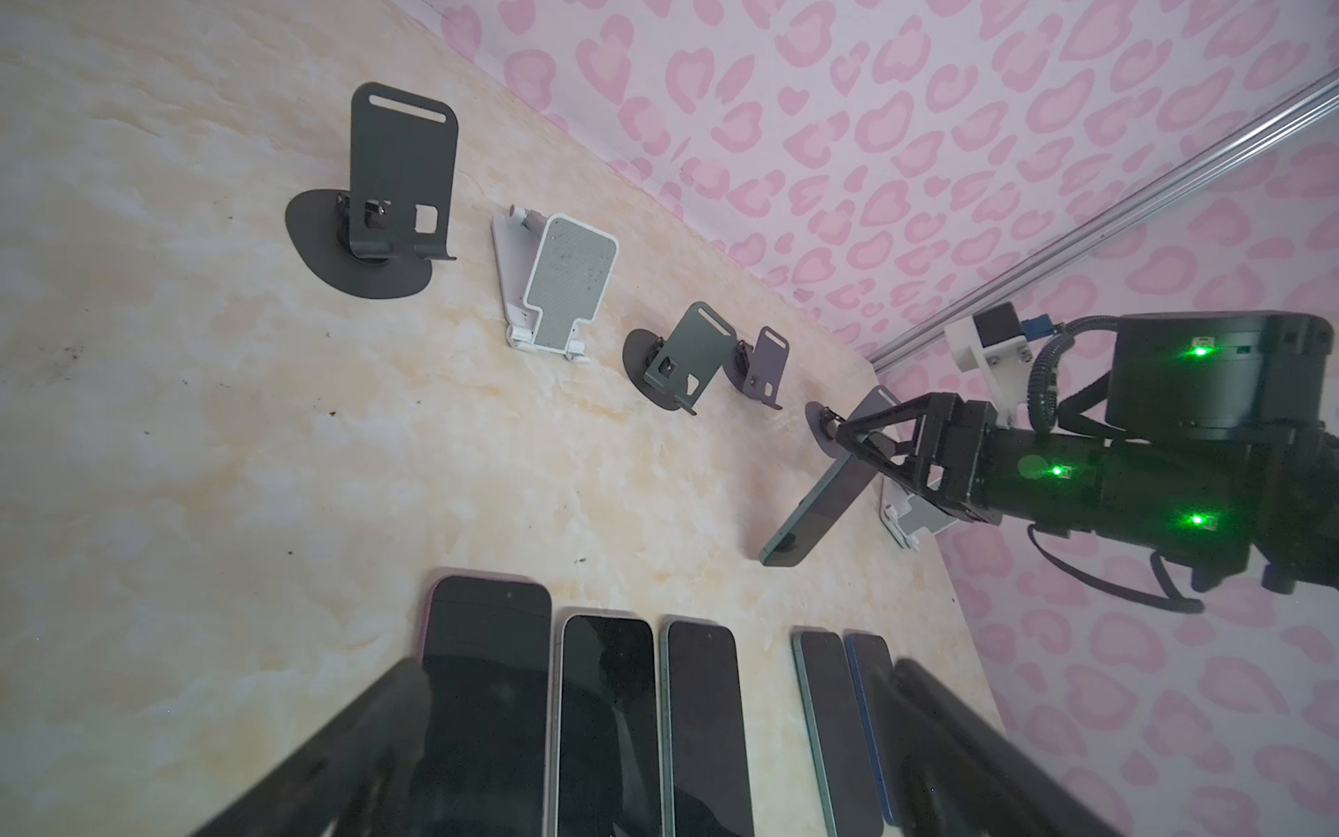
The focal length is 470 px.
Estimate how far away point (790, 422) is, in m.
0.61
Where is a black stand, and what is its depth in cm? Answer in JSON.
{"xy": [369, 234], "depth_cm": 27.1}
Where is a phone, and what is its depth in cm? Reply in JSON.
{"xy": [708, 800], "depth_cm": 30.2}
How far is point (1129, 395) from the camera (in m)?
0.26
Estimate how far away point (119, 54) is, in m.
0.27
